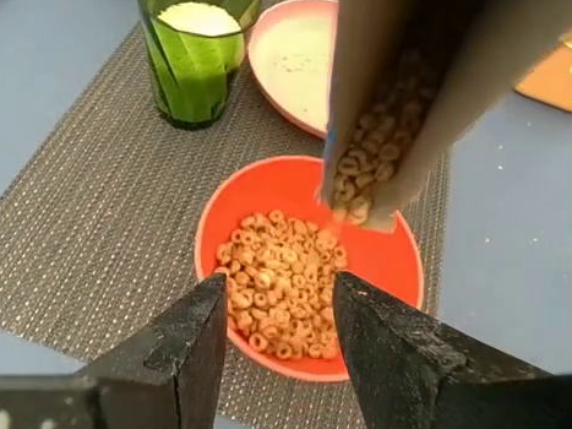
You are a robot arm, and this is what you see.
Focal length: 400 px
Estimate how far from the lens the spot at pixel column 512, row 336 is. 348 millimeters
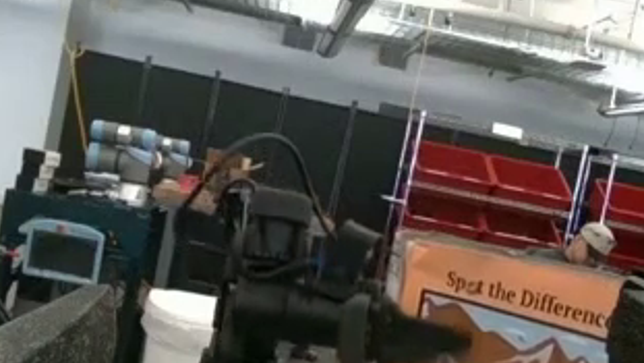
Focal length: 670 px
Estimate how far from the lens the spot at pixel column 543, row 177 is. 3955 millimeters
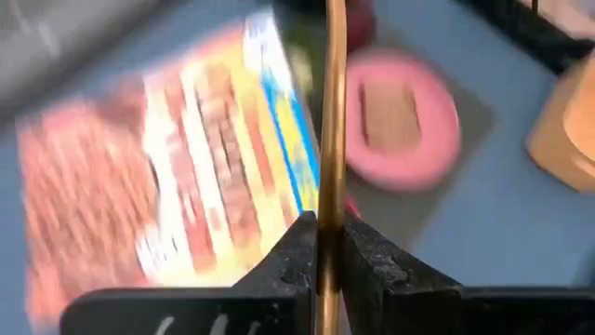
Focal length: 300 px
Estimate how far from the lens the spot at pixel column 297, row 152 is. 255 millimeters
